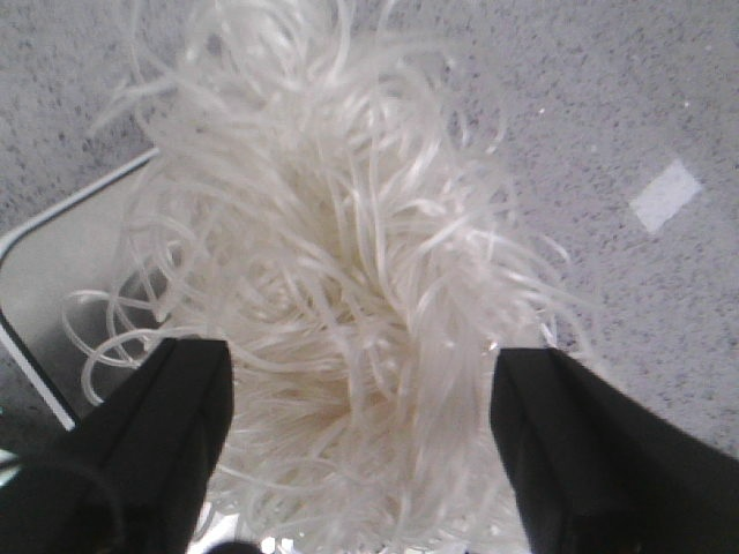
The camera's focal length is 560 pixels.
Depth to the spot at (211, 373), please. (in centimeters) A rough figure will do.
10 centimeters

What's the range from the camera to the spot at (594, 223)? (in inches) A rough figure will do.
11 inches

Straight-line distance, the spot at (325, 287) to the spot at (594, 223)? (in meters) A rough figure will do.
0.18 meters

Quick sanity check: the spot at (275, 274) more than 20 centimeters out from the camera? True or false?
false

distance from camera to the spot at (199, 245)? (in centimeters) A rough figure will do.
15 centimeters

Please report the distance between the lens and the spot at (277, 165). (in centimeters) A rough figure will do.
15 centimeters

